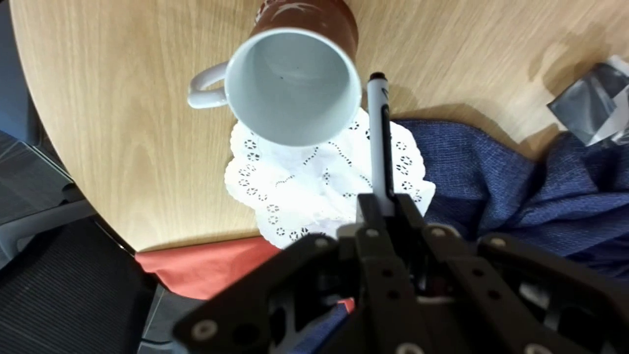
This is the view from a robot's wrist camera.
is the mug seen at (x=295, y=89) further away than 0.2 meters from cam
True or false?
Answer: true
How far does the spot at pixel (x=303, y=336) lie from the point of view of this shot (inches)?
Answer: approx. 4.4 inches
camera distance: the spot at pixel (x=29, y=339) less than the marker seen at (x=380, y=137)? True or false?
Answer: false
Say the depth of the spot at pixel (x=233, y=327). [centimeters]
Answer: approx. 8.5 centimeters
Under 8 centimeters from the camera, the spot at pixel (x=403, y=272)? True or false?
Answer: false
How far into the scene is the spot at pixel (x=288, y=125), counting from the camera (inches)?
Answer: approx. 11.4 inches
